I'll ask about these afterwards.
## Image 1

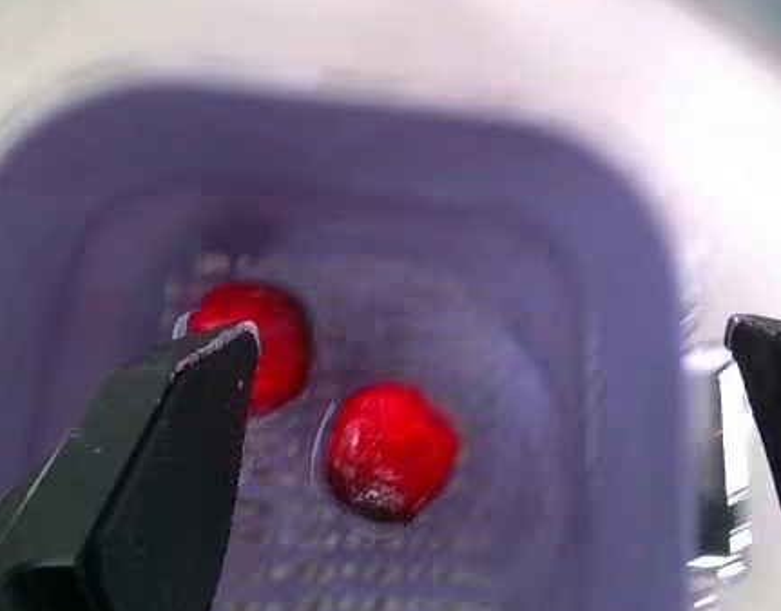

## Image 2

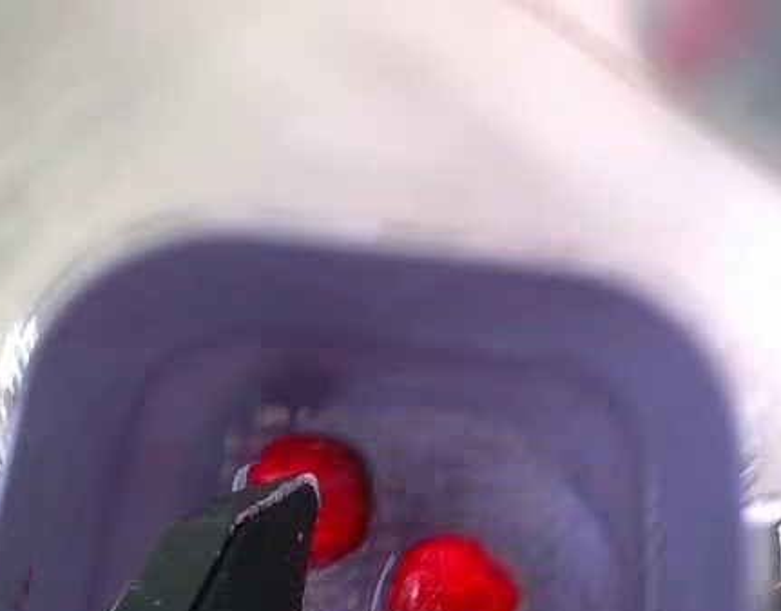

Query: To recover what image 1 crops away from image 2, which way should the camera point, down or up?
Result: Up
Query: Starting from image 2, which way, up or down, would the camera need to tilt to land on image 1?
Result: Down
